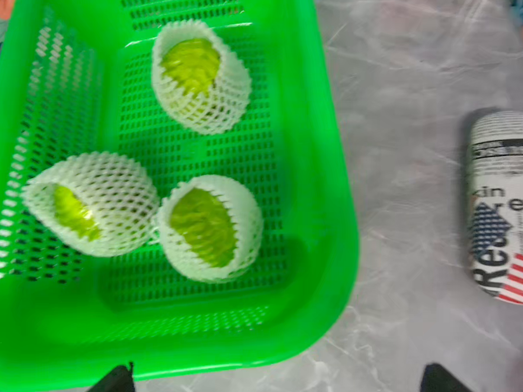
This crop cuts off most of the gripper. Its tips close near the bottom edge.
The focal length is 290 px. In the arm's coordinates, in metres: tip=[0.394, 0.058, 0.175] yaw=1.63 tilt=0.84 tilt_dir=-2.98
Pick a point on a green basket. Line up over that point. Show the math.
Green basket: pixel (50, 314)
Spot straight below the gripper: (286, 363)
Offset right in the image: about -0.185 m
Offset up in the image: about 0.025 m
Image right, in the arm's axes = (cos(yaw), sin(yaw)) = (cos(1.63), sin(1.63)) = (-0.059, 0.998)
Image up, in the arm's axes = (-sin(yaw), cos(yaw)) = (-0.998, -0.059)
Move = offset right * image right + offset up * image up = -0.185 * (-0.059, 0.998) + 0.025 * (-0.998, -0.059) = (-0.014, -0.186) m
Goal = tip + move = (0.394, 0.058) + (-0.014, -0.186) = (0.380, -0.128) m
Length of the move = sqrt((-0.014)^2 + (-0.186)^2) = 0.187 m
Lined up to begin with (within 0.02 m)? 0.187 >= 0.02, so no
